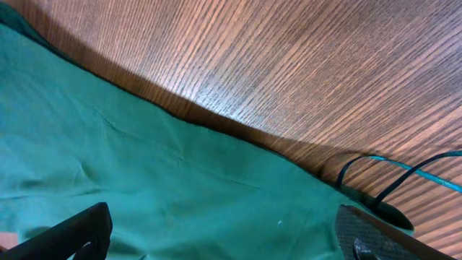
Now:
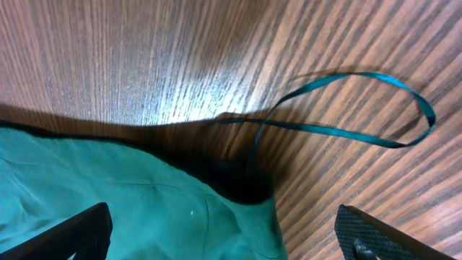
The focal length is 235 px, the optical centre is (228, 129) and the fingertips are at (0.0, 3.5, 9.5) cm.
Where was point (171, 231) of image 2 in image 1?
[243, 233]
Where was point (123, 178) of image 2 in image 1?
[231, 174]
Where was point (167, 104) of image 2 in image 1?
[321, 127]
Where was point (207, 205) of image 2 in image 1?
[307, 219]
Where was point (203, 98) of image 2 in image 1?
[360, 133]
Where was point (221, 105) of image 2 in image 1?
[372, 142]
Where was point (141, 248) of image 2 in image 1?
[196, 243]
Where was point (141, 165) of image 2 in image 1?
[265, 170]
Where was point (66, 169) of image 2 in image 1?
[174, 151]
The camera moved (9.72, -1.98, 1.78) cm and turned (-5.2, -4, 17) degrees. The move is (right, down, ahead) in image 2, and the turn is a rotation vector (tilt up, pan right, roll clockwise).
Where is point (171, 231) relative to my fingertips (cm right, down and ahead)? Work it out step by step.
In image 1: (243, 233)
Lens distortion: small
With the camera's turn undone = (243, 233) rotated by (5.2, 4, -17) degrees = (285, 199)
Parallax in x = 285 - 171 = 114 px
Pixels from centre = 285 - 228 = 57 px
Depth = (focal length * move right - pixels from centre * move ahead) / parallax = (235 * 9.72 - 57 * 1.78) / 114 = (2284.2 - 101.46) / 114 = 2182.74 / 114 = 19.1 cm
Right of the camera = (x - centre x) * depth / focal length = (171 - 228) * 19.1 / 235 = -4.6 cm
Down from the camera = (y - centre y) * depth / focal length = (231 - 129) * 19.1 / 235 = 8.3 cm
Offset = (right, down, depth) - fingertips = (-4.6, 8.3, 19.1) - (0.0, 3.5, 9.5) = (-4.6, 4.8, 9.6) cm
Between the fingers? no
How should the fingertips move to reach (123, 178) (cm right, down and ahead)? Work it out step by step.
In image 1: (231, 174)
Lens distortion: small
With the camera's turn undone = (231, 174) rotated by (5.2, 4, -17) degrees = (257, 147)
Parallax in x = 257 - 123 = 134 px
Pixels from centre = 257 - 228 = 29 px
Depth = (focal length * move right - pixels from centre * move ahead) / parallax = (235 * 9.72 - 29 * 1.78) / 134 = (2284.2 - 51.62) / 134 = 2232.58 / 134 = 16.7 cm
Right of the camera = (x - centre x) * depth / focal length = (123 - 228) * 16.7 / 235 = -7.5 cm
Down from the camera = (y - centre y) * depth / focal length = (178 - 129) * 16.7 / 235 = 3.5 cm
Offset = (right, down, depth) - fingertips = (-7.5, 3.5, 16.7) - (0.0, 3.5, 9.5) = (-7.5, 0.0, 7.2) cm
Between the fingers? no
